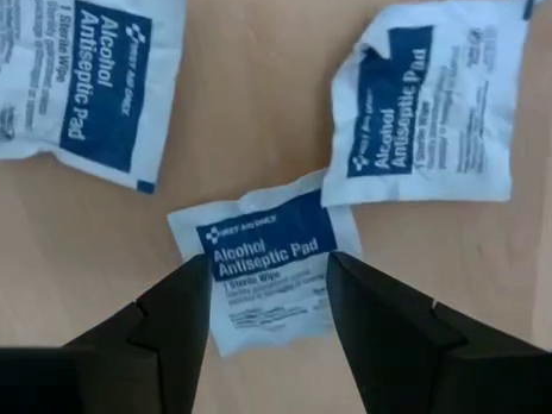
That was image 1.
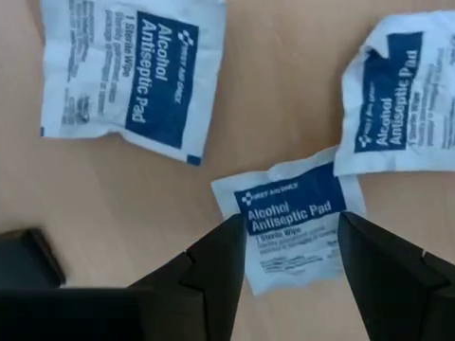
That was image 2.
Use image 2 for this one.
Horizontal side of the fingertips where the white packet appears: left
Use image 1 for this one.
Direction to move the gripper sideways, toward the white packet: left.
